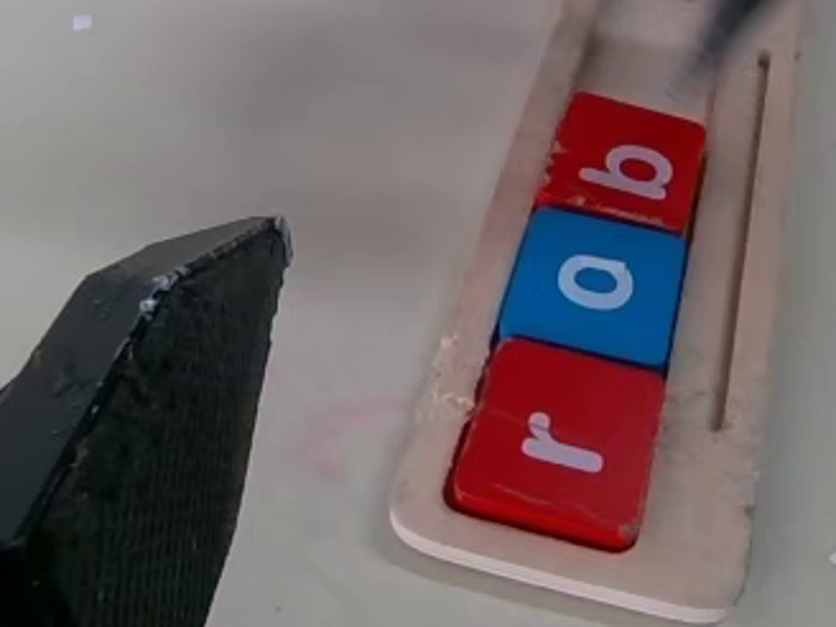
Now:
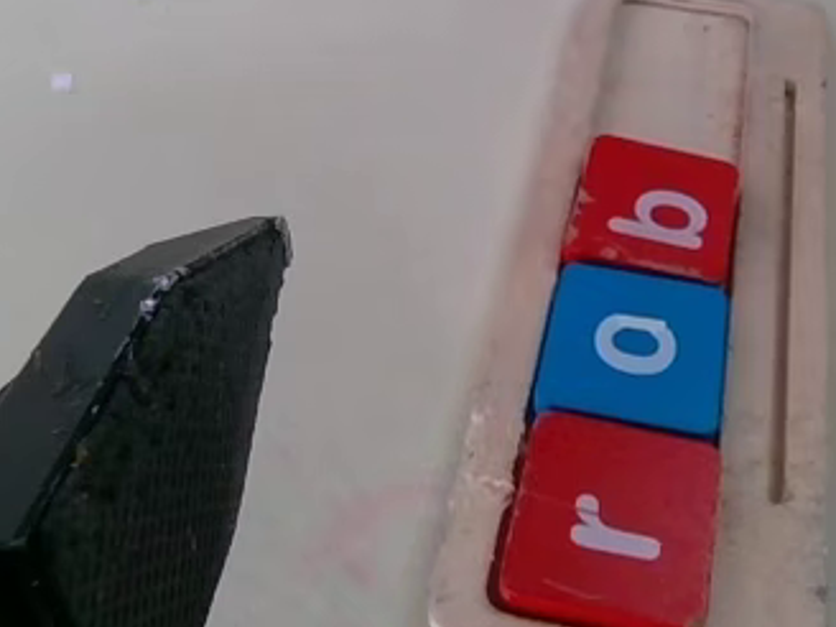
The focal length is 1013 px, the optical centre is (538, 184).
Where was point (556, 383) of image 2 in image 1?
[520, 314]
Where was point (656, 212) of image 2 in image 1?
[625, 165]
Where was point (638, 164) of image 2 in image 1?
[612, 120]
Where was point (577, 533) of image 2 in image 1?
[528, 446]
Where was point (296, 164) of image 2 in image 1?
[295, 109]
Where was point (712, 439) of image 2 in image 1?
[660, 371]
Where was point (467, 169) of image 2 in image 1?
[454, 120]
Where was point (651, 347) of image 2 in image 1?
[609, 286]
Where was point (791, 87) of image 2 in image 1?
[765, 58]
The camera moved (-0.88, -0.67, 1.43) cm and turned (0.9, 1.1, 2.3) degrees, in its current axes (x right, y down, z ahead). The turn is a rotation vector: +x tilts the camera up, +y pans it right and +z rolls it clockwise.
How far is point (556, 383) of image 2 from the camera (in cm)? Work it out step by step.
Match in image 1: (520, 314)
Lens distortion: small
With the camera's turn undone = (520, 314) rotated by (-0.9, -1.1, -2.3) degrees = (506, 331)
Parallax in y = 331 - 383 = -52 px
Pixels from centre = 331 - 184 = 147 px
Depth = (focal length * move down - pixels from centre * move ahead) / parallax = (1013 * (-0.67) - 147 * 1.43) / (-52) = (-678.71 - 210.21) / (-52) = -888.92 / (-52) = 17.1 cm
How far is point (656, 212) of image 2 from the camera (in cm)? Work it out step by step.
Match in image 1: (625, 165)
Lens distortion: small
With the camera's turn undone = (625, 165) rotated by (-0.9, -1.1, -2.3) degrees = (605, 178)
Parallax in x = 605 - 656 = -51 px
Pixels from centre = 605 - 538 = 67 px
Depth = (focal length * move right - pixels from centre * move ahead) / parallax = (1013 * (-0.88) - 67 * 1.43) / (-51) = (-891.44 - 95.81) / (-51) = -987.25 / (-51) = 19.4 cm
